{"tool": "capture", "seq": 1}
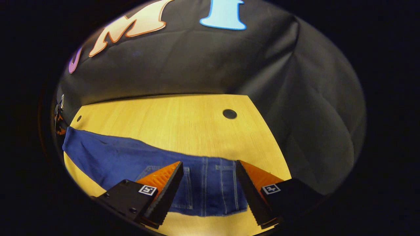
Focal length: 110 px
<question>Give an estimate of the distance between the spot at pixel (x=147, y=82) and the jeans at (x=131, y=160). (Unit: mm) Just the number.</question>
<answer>331</answer>
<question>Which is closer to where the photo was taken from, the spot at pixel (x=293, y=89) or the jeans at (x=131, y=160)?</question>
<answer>jeans at (x=131, y=160)</answer>
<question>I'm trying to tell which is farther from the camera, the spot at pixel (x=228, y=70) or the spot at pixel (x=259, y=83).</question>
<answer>spot at pixel (x=259, y=83)</answer>
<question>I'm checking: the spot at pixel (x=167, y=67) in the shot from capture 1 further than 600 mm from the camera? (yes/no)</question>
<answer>No.</answer>
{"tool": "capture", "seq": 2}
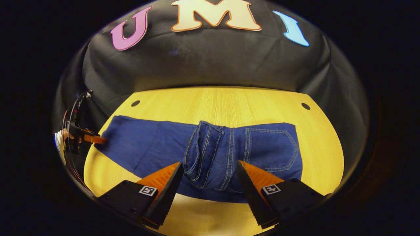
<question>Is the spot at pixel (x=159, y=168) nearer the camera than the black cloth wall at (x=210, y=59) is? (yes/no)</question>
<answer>Yes.</answer>
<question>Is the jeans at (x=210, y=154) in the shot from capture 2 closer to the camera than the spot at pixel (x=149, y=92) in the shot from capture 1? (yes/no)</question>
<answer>Yes.</answer>
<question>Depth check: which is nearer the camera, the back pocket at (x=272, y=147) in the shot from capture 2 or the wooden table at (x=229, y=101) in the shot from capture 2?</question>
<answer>back pocket</answer>
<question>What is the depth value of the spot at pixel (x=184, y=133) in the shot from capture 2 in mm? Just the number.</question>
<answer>270</answer>
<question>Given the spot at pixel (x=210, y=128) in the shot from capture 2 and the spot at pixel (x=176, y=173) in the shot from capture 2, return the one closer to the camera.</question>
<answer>spot at pixel (x=176, y=173) in the shot from capture 2</answer>
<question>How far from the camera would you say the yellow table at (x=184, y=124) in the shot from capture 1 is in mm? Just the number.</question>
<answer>326</answer>
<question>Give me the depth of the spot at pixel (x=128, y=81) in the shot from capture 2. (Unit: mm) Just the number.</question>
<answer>436</answer>
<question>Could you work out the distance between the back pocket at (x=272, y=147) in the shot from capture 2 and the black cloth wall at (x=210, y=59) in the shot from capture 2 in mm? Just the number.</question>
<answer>421</answer>
